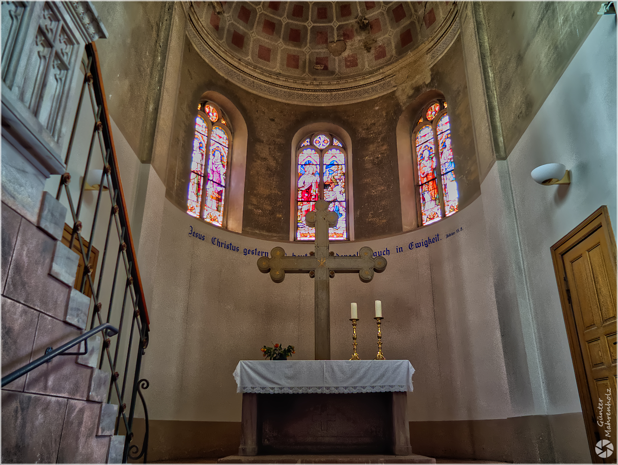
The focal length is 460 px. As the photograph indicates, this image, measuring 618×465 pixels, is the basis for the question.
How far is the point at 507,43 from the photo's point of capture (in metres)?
6.69

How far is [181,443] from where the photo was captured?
6.82 metres

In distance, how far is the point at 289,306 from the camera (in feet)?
28.1

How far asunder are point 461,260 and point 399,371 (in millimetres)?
3581

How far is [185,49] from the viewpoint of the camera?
337 inches

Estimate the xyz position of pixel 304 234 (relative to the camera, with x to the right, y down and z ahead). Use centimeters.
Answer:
(-10, 4, 951)

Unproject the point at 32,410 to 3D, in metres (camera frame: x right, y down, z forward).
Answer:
(-1.25, 0.80, 2.07)

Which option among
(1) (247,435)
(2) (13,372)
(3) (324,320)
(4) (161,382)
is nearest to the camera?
(2) (13,372)

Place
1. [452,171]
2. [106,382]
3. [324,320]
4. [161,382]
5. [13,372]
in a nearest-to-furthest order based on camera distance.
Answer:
1. [13,372]
2. [106,382]
3. [324,320]
4. [161,382]
5. [452,171]

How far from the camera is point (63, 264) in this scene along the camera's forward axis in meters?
2.40

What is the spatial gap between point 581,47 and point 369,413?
4326mm

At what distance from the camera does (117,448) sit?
9.15 feet

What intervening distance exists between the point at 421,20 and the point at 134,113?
6388 millimetres

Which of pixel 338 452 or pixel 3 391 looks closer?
pixel 3 391

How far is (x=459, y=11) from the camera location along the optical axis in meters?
8.45

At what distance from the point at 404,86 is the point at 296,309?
523cm

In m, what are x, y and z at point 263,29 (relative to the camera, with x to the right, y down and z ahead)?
(-1.02, -4.57, 10.30)

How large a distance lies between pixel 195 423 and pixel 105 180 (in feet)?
13.1

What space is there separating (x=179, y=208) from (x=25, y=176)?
568cm

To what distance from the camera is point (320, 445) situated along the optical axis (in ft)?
14.9

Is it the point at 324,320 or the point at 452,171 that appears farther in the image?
the point at 452,171

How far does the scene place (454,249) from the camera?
25.6 ft

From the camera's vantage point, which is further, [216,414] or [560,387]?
[216,414]
